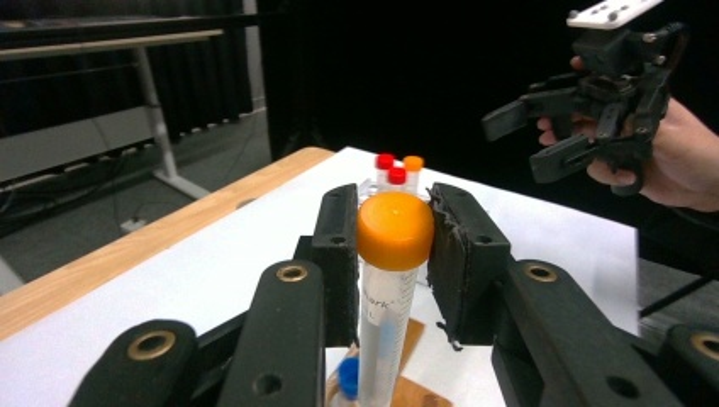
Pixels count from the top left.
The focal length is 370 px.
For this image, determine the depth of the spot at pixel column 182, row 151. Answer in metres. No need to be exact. 2.20 m
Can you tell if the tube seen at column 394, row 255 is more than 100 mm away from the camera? Nope
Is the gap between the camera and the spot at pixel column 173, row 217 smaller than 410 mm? Nope
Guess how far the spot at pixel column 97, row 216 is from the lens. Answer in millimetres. 1590 mm
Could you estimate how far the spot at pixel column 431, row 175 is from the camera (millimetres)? 649 mm
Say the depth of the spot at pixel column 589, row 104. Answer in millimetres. 308 mm
